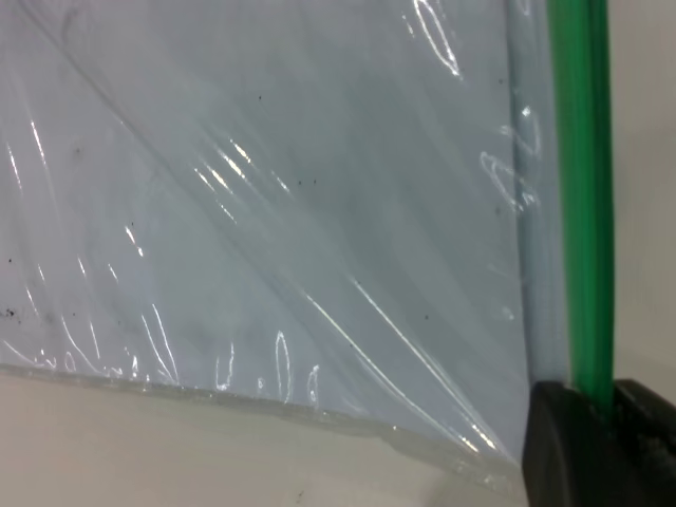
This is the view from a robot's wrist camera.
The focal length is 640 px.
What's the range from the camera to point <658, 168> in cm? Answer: roughly 19.3 centimeters
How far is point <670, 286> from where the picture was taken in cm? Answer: roughly 18.2 centimeters
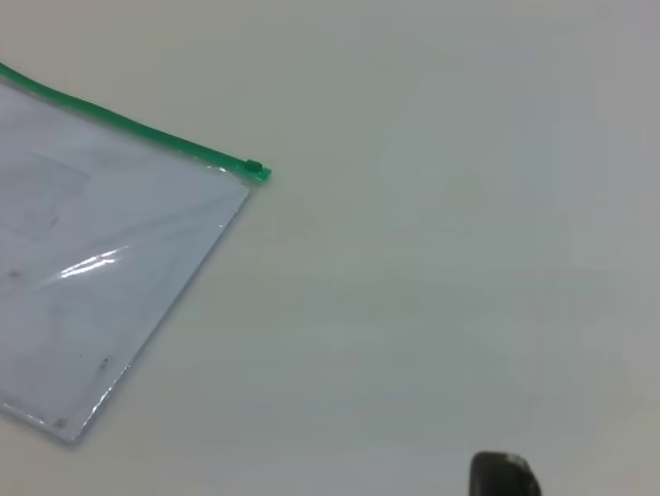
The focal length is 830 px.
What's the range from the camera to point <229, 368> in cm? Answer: roughly 51.9 centimeters
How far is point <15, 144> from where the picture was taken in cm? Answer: roughly 61.3 centimeters
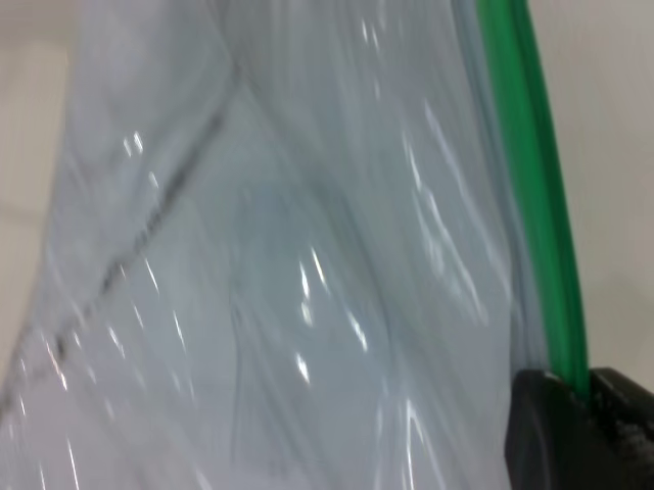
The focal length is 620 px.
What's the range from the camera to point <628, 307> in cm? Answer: roughly 22.8 centimeters
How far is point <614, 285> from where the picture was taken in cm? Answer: roughly 23.2 centimeters
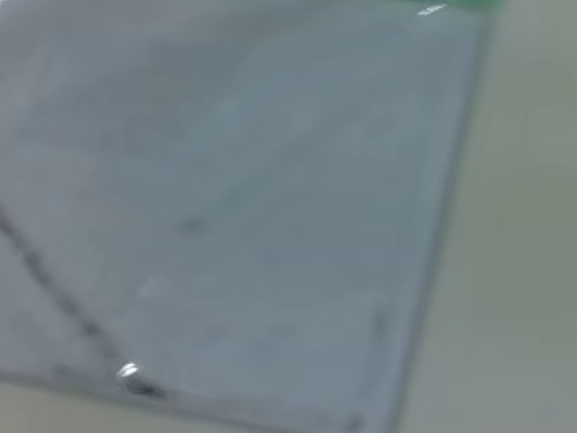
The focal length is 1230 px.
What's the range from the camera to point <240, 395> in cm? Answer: roughly 50.0 centimeters
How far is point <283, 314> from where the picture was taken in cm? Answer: roughly 51.0 centimeters
